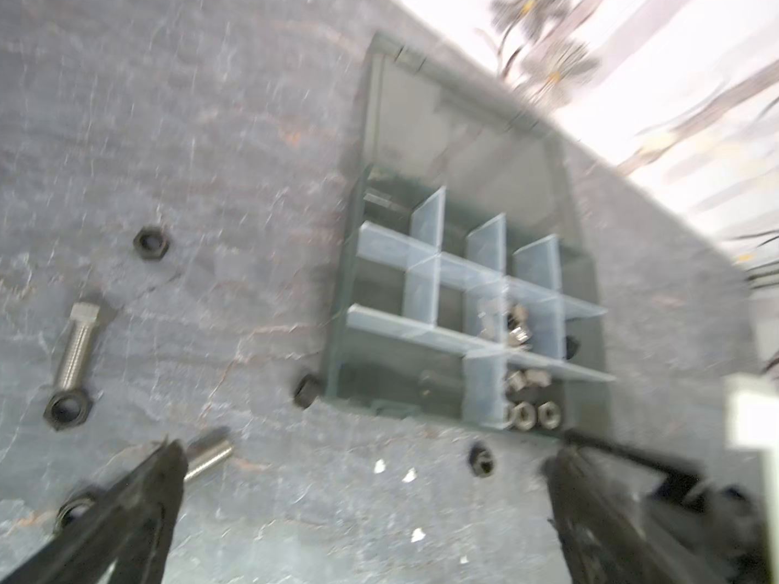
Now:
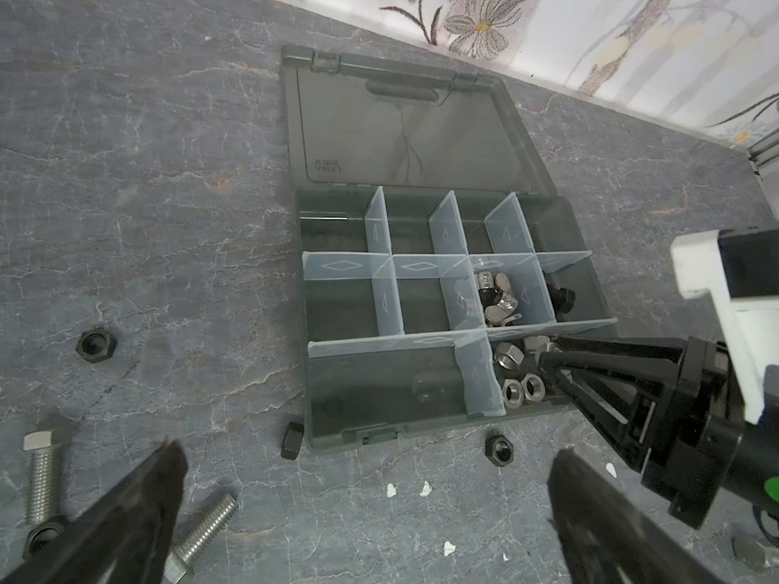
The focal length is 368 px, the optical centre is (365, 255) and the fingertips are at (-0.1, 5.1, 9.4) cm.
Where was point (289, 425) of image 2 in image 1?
[306, 377]
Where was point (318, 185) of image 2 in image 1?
[386, 168]
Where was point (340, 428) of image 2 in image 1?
[349, 394]
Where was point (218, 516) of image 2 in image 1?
[223, 451]
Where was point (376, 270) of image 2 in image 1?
[414, 264]
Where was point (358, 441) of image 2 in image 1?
[372, 408]
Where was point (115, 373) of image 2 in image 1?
[161, 276]
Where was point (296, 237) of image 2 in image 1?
[354, 209]
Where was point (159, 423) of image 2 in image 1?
[190, 336]
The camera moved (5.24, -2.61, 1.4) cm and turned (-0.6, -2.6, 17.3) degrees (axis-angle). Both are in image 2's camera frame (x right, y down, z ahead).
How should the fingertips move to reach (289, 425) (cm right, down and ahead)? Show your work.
In image 1: (306, 377)
Lens distortion: small
With the camera's turn undone = (306, 377) rotated by (0.6, 2.6, -17.3) degrees = (361, 382)
Parallax in x = 361 - 289 = 72 px
Pixels from centre = 361 - 365 = -4 px
Depth = (focal length * move right - pixels from centre * move ahead) / parallax = (368 * 5.24 - (-4) * 1.4) / 72 = (1928.32 - (-5.6)) / 72 = 1933.92 / 72 = 26.9 cm
Right of the camera ≈ -5.6 cm
Down from the camera ≈ 11.6 cm
From the fingertips = (right, down, depth) - fingertips = (-5.6, 11.6, 26.9) - (-0.1, 5.1, 9.4) = (-5.5, 6.5, 17.5) cm
Between the fingers? no
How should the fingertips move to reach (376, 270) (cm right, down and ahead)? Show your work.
In image 1: (414, 264)
Lens distortion: small
With the camera's turn undone = (414, 264) rotated by (0.6, 2.6, -17.3) degrees = (431, 243)
Parallax in x = 431 - 376 = 55 px
Pixels from centre = 431 - 365 = 66 px
Depth = (focal length * move right - pixels from centre * move ahead) / parallax = (368 * 5.24 - 66 * 1.4) / 55 = (1928.32 - 92.4) / 55 = 1835.92 / 55 = 33.4 cm
Right of the camera = (x - centre x) * depth / focal length = (376 - 365) * 33.4 / 368 = 1.0 cm
Down from the camera = (y - centre y) * depth / focal length = (270 - 255) * 33.4 / 368 = 1.4 cm
From the fingertips = (right, down, depth) - fingertips = (1.0, 1.4, 33.4) - (-0.1, 5.1, 9.4) = (1.1, -3.7, 24.0) cm
Between the fingers? no
